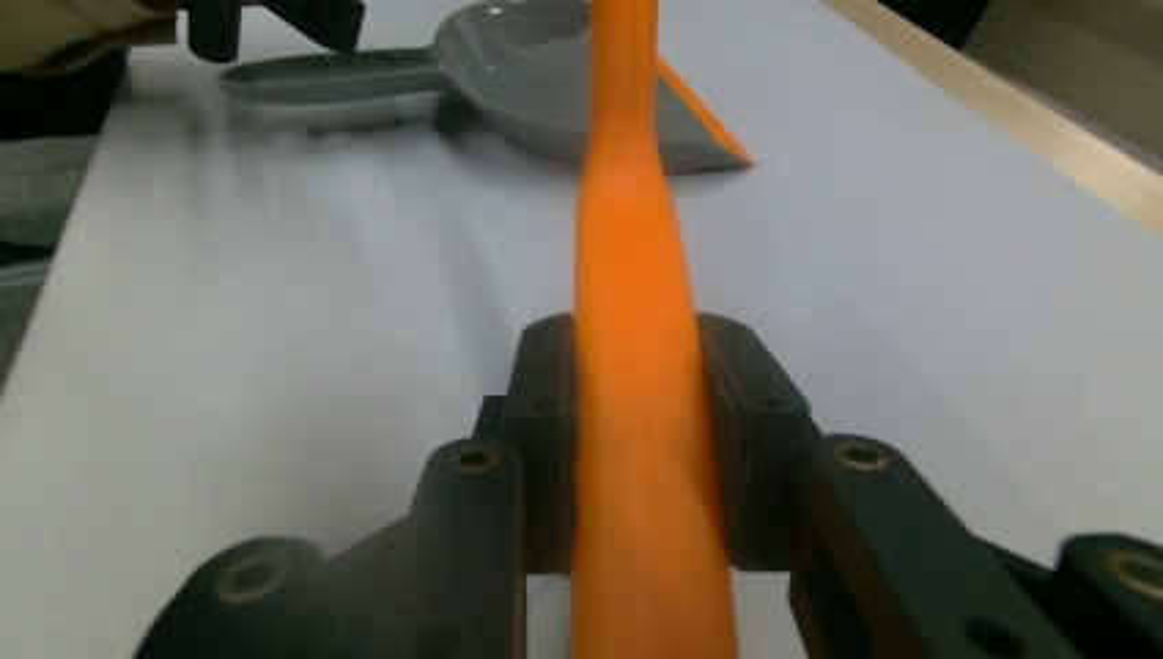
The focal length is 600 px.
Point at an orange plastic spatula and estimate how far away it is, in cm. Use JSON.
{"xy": [651, 580], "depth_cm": 7.2}
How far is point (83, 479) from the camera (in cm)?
18.6
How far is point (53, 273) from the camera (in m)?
0.24
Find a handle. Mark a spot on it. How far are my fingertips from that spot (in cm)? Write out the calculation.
Where the fingertips would meet: at (627, 362), depth ≈ 11.2 cm
Handle: at (352, 75), depth ≈ 29.1 cm
Ahead = object depth - fingertip depth = 29.1 - 11.2 = 17.9 cm
Right of the fingertips ≈ -12.1 cm
Down from the fingertips ≈ -13.0 cm
Total distance = √(ahead² + right² + down²) = √(17.9² + (-12.1)² + (-13.0)²) = 25.2 cm
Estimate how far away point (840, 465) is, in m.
0.07
